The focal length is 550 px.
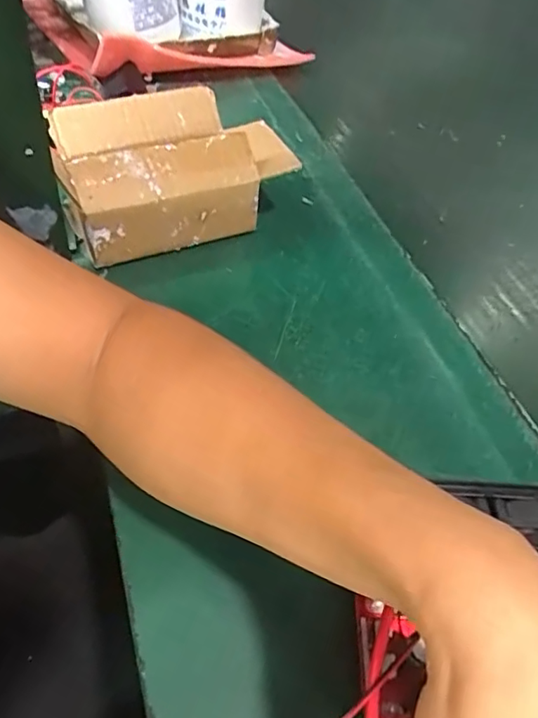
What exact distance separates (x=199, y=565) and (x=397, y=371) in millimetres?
191

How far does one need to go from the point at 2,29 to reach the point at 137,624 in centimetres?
30.0

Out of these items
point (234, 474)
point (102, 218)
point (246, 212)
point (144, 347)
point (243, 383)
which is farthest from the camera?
point (246, 212)

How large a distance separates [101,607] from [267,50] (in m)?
0.658

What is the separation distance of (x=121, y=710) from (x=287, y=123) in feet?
1.926

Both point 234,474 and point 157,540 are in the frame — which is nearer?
point 234,474

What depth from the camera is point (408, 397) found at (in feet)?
1.284

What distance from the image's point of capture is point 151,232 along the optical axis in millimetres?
437

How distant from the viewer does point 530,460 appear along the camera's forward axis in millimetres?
369

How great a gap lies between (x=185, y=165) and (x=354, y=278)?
6.52 inches

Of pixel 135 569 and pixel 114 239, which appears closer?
pixel 135 569

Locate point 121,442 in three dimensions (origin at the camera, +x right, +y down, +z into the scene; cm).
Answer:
(-7.2, 4.1, 27.0)

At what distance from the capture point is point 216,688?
10.81 inches

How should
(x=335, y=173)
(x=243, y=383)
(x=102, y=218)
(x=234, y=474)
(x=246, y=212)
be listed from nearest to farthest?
(x=234, y=474), (x=243, y=383), (x=102, y=218), (x=246, y=212), (x=335, y=173)

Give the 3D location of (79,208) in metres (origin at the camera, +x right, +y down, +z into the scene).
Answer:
(-0.138, -0.110, 0.403)

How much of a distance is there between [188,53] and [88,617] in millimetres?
585

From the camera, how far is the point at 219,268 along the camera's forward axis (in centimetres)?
46.1

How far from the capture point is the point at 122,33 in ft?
1.997

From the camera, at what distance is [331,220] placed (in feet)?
1.690

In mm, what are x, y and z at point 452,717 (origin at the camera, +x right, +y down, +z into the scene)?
(48, 94, 145)

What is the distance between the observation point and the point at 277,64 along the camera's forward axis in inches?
27.76

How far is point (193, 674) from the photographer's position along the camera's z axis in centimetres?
27.7
